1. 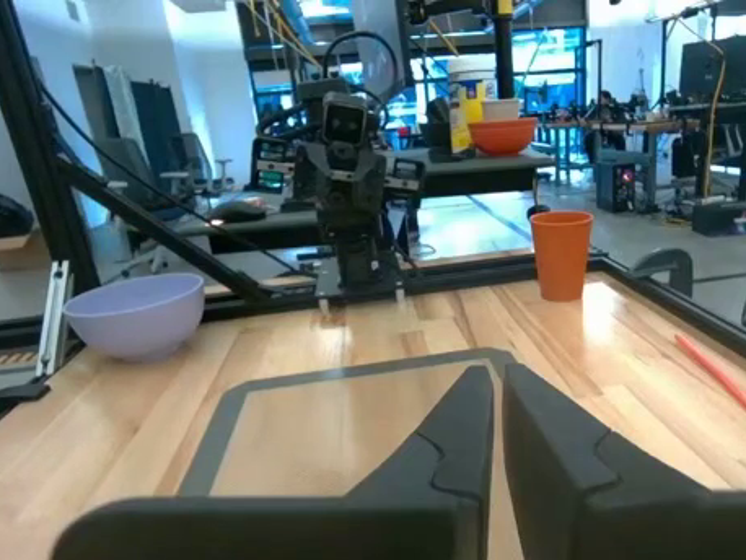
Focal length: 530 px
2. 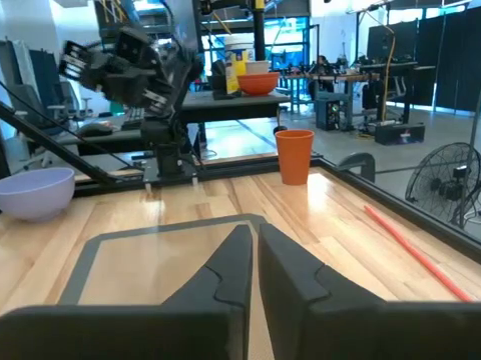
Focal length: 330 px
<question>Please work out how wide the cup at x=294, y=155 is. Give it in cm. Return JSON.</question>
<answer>{"estimate_cm": 6.9}</answer>
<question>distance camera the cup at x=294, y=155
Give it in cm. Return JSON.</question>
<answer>{"estimate_cm": 67.8}</answer>
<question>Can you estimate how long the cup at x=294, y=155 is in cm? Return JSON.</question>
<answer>{"estimate_cm": 12.5}</answer>
